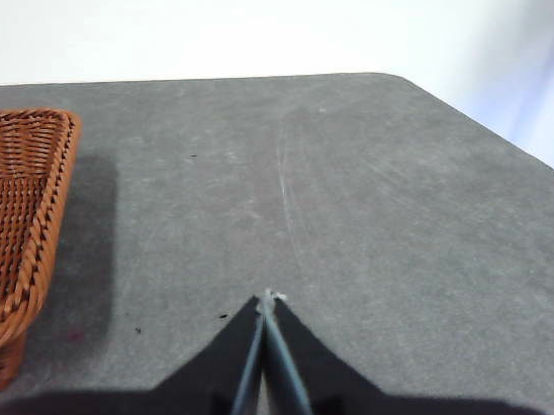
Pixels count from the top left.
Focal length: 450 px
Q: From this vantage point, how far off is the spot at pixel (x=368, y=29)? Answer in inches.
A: Around 29.2 inches.
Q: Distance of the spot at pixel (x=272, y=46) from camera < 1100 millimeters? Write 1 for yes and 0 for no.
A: 1
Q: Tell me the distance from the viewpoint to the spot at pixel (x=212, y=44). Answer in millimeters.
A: Around 703 millimeters.
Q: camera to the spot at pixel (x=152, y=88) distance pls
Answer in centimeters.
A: Around 69.2 centimeters.
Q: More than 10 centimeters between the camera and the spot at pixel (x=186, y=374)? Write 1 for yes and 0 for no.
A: 0
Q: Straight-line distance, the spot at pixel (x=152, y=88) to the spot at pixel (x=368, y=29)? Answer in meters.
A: Around 0.354 meters.
